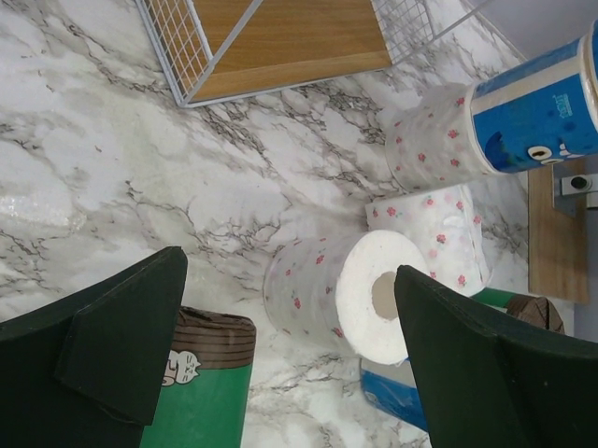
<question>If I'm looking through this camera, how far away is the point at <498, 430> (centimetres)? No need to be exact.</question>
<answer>7</answer>
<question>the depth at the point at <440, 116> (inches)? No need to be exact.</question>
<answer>16</answer>
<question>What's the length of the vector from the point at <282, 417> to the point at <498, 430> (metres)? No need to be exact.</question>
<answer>0.33</answer>
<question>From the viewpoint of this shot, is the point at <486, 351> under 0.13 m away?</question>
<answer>yes</answer>
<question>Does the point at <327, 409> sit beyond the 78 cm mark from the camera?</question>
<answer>no</answer>
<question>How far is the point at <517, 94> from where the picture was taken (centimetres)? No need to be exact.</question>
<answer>35</answer>
